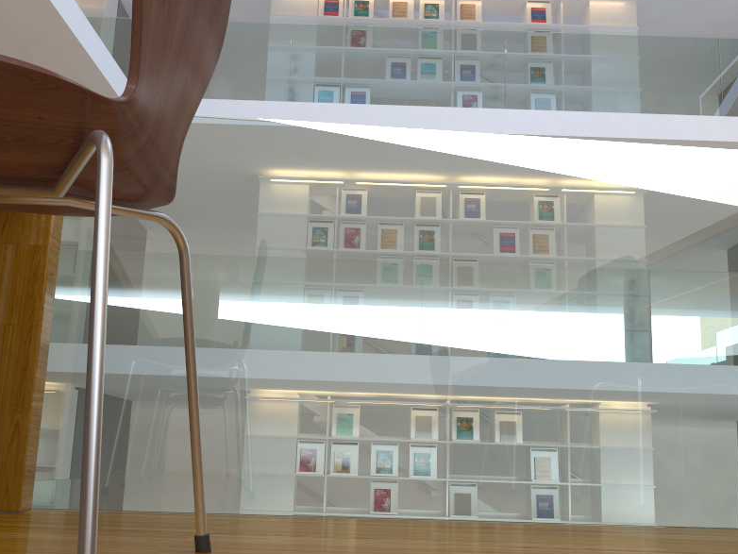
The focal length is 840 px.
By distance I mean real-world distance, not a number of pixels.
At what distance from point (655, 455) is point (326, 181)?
830 millimetres

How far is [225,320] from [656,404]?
849 millimetres

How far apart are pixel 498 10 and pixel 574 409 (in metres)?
7.79

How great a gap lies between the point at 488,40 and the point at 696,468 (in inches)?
238

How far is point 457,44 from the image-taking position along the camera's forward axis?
714cm

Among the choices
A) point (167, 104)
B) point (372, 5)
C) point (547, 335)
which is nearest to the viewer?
point (167, 104)

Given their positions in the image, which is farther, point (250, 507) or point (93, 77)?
point (93, 77)

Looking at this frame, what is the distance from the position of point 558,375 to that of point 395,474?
0.37 meters

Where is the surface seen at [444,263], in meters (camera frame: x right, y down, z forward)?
(0.15, -0.03, 1.65)

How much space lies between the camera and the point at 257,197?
164 cm

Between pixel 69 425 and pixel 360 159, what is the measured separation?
2.46 ft

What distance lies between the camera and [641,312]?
5.46ft

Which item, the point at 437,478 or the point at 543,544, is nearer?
the point at 543,544

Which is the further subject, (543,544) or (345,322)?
(345,322)

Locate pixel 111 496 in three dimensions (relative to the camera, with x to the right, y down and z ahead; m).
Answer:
(-0.46, 0.40, 1.50)

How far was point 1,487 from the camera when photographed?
4.52 ft

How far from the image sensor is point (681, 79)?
7098 mm

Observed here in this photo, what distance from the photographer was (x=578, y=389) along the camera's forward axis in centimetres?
162

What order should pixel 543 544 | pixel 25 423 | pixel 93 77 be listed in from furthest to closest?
1. pixel 93 77
2. pixel 25 423
3. pixel 543 544

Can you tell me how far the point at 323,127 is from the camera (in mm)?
1684

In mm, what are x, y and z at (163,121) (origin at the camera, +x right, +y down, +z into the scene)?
(-200, -151, 815)

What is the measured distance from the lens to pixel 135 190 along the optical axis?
0.84 meters

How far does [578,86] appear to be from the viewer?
7.08 m
